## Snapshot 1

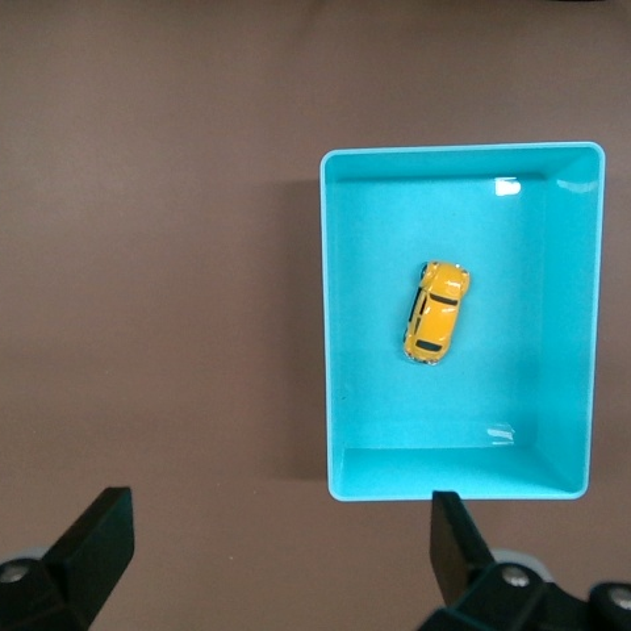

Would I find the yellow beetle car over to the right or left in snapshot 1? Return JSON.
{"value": "right"}
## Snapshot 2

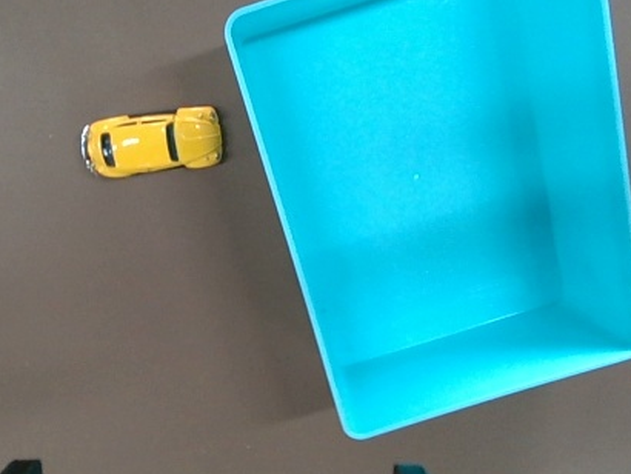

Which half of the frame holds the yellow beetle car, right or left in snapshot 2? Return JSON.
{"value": "left"}
